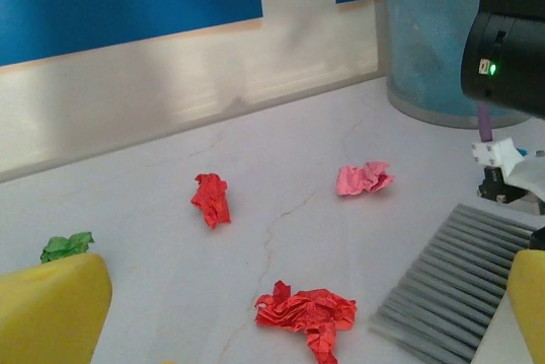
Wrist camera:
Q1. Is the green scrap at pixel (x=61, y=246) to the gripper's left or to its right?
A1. left

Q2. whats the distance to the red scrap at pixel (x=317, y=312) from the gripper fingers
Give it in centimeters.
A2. 19.6 cm

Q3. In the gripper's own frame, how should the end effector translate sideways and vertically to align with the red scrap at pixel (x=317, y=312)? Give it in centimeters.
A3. right: 0.8 cm; down: 15.8 cm

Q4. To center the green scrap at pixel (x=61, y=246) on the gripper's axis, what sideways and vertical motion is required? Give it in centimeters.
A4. left: 20.1 cm; down: 16.0 cm

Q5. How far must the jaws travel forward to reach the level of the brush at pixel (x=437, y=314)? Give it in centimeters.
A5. 12.8 cm

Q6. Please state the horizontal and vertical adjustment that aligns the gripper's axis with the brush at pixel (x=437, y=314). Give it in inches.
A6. right: 3.7 in; down: 6.8 in

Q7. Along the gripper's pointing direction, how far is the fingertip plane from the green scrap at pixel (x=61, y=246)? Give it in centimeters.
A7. 17.8 cm

